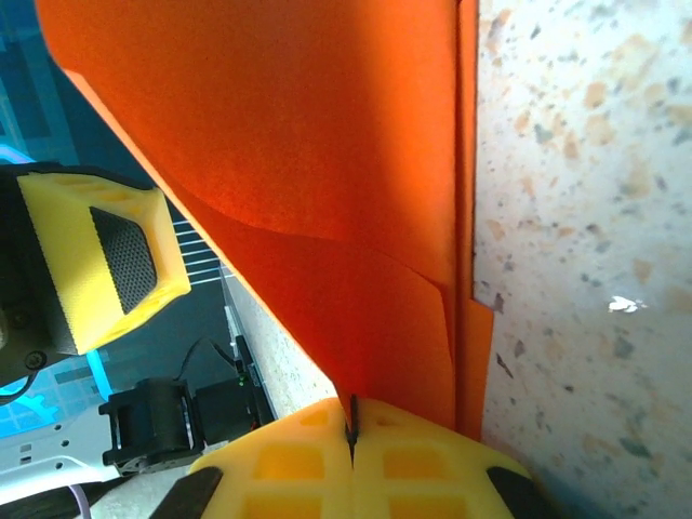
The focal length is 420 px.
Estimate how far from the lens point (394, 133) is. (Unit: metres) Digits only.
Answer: 0.066
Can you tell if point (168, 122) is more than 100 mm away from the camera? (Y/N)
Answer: N
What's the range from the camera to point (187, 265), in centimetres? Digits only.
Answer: 71.9
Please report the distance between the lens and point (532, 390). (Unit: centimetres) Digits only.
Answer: 6.1
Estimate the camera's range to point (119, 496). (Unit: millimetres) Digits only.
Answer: 391
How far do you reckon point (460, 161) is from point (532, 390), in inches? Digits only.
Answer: 1.4
